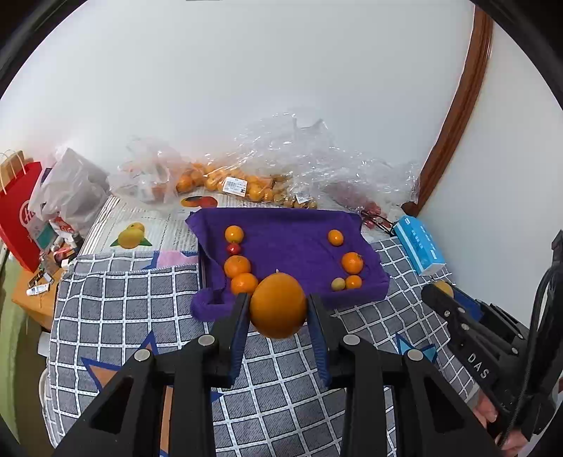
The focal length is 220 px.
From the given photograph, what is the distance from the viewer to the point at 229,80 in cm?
38.1

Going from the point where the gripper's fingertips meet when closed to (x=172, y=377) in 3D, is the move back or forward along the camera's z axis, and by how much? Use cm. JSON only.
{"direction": "back", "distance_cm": 6.9}

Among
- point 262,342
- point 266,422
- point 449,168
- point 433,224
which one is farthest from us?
point 433,224

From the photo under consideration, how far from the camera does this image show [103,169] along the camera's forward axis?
45.4 centimetres

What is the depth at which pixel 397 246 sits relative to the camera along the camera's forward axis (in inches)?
19.41

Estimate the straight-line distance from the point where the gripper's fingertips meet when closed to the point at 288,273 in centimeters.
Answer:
24.8

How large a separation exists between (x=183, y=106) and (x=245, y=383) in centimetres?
56.6

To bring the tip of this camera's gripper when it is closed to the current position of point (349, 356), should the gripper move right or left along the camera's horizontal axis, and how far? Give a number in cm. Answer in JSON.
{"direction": "right", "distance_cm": 2.7}

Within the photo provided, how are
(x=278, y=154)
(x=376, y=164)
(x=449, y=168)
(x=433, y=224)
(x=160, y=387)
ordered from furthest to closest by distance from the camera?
(x=433, y=224) → (x=449, y=168) → (x=278, y=154) → (x=376, y=164) → (x=160, y=387)

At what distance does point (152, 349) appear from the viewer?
0.233 m

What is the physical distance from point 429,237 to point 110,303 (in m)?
0.709

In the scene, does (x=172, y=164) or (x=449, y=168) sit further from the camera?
(x=449, y=168)

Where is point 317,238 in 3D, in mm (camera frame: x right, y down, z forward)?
(84, -14, 455)

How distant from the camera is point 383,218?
1.827 ft

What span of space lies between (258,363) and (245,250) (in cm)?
20.1

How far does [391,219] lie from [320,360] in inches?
24.95

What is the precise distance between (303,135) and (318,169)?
102 millimetres

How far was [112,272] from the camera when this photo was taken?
28.1 cm

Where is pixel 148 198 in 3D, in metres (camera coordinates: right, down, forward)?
(-0.276, -0.099, 0.393)

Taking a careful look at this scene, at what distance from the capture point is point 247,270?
1.095 feet

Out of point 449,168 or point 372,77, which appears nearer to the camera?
point 372,77

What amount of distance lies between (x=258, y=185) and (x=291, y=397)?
42.9 centimetres

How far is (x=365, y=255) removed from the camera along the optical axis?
1.390 ft

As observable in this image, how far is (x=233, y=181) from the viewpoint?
48.0 centimetres

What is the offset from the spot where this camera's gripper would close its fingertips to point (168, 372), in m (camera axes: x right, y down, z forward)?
(-0.040, 0.012, -0.069)

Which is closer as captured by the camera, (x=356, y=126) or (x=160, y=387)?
(x=160, y=387)

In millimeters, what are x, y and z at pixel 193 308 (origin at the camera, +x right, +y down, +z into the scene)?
(-116, 87, 272)
